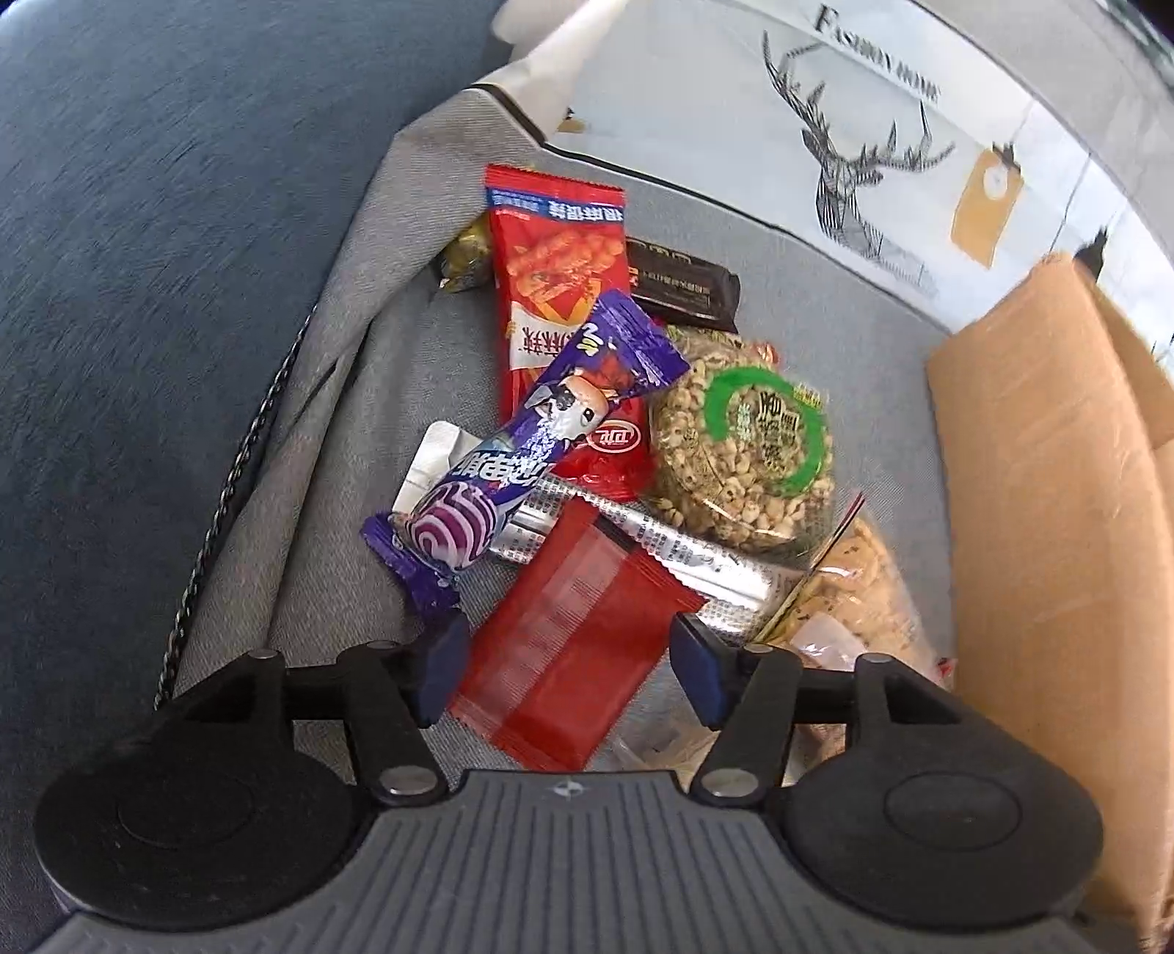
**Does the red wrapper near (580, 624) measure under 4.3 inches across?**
Yes

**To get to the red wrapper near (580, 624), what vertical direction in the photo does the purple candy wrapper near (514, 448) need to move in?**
Down

